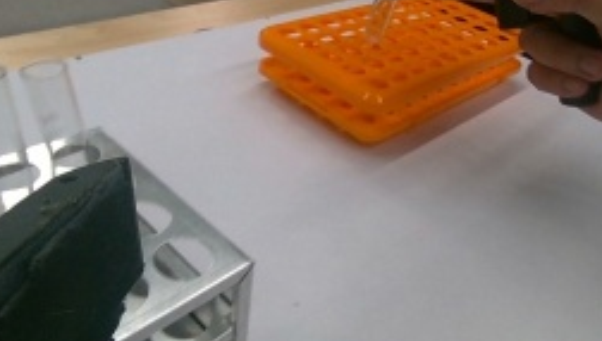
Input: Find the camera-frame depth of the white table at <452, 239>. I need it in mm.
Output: 306 mm
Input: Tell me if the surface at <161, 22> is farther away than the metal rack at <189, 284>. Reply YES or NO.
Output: YES
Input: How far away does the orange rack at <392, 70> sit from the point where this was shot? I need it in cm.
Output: 37.0 cm
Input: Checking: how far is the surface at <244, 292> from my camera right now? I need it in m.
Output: 0.180 m
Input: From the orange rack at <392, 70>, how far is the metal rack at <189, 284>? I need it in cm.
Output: 25.3 cm
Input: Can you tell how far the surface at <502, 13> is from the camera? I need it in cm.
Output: 27.9 cm
